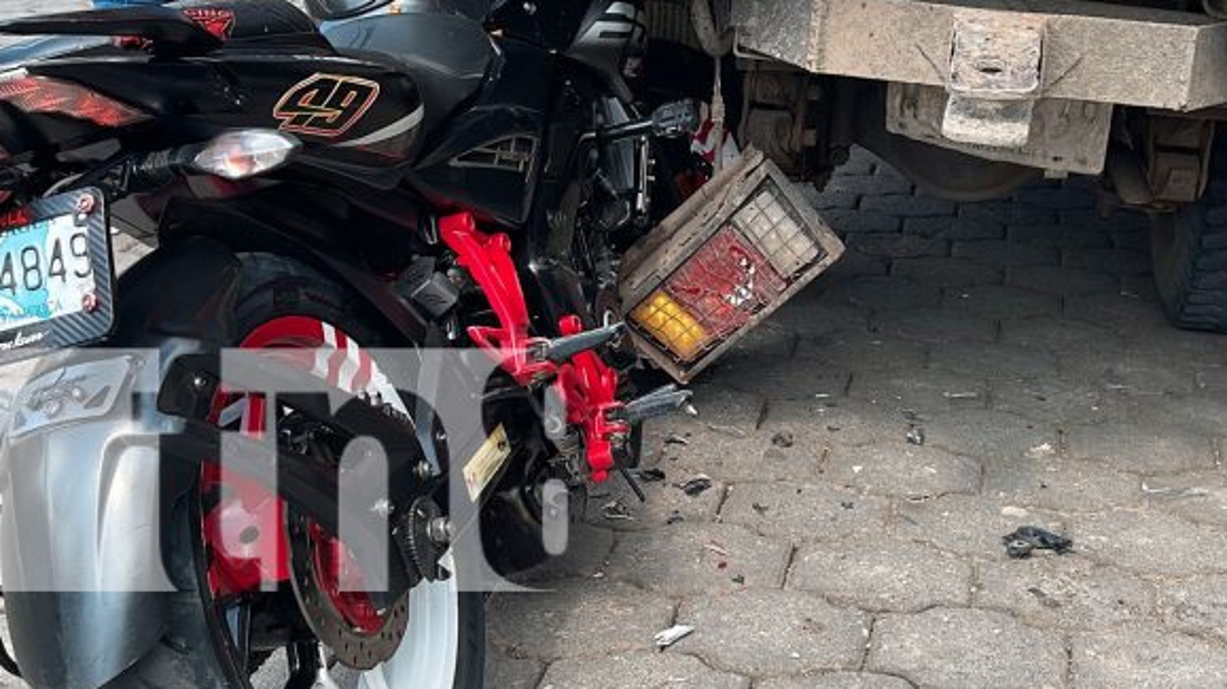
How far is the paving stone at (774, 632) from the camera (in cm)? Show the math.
Endpoints: (680, 620), (870, 620)
True span ≈ 32.9 cm
Span in the image = 870 - 680 = 190 px
Focal length ≈ 1670 px
Distance from the camera = focal length × true span / span in the image = 1670 × 32.9 / 190 = 289.2 cm
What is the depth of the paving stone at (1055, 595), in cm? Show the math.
Endpoints: (976, 591), (1153, 591)
True span ≈ 31.7 cm
Span in the image = 1153 - 976 = 177 px
Distance from the camera = focal length × true span / span in the image = 1670 × 31.7 / 177 = 299.1 cm
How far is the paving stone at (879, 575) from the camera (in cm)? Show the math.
Endpoints: (789, 576), (968, 576)
True span ≈ 33.0 cm
Span in the image = 968 - 789 = 179 px
Distance from the camera = focal length × true span / span in the image = 1670 × 33.0 / 179 = 307.9 cm
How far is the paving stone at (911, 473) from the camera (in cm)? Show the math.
Endpoints: (824, 469), (980, 469)
True span ≈ 32.6 cm
Span in the image = 980 - 824 = 156 px
Distance from the camera = focal length × true span / span in the image = 1670 × 32.6 / 156 = 349.0 cm
